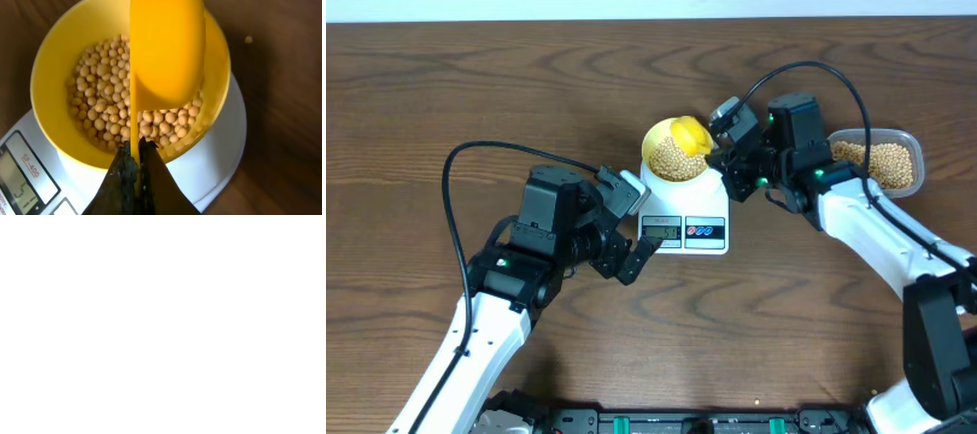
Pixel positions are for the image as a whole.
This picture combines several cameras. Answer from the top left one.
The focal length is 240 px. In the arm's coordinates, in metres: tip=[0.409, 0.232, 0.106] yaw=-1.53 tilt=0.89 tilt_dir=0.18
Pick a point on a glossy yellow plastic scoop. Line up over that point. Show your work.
Glossy yellow plastic scoop: at (166, 35)
Spot straight below the gripper: (154, 182)
Gap right in the image ≈ 0.018 m
Gap up in the image ≈ 0.043 m
Image right, in the arm's axes = (cos(yaw), sin(yaw)) = (cos(-1.53), sin(-1.53)) = (0.041, -0.999)
Image up, in the arm's axes = (-sin(yaw), cos(yaw)) = (0.999, 0.041)
Move = gap right × image right + gap up × image up = 0.018 × (0.041, -0.999) + 0.043 × (0.999, 0.041) = (0.044, -0.016) m
Target = tip + move = (0.409, 0.232) + (0.044, -0.016) = (0.453, 0.216) m
Distance to move = √(0.044² + (-0.016)²) = 0.047 m
Lined up before the move (within 0.02 m)? 0.047 ≥ 0.02, so no
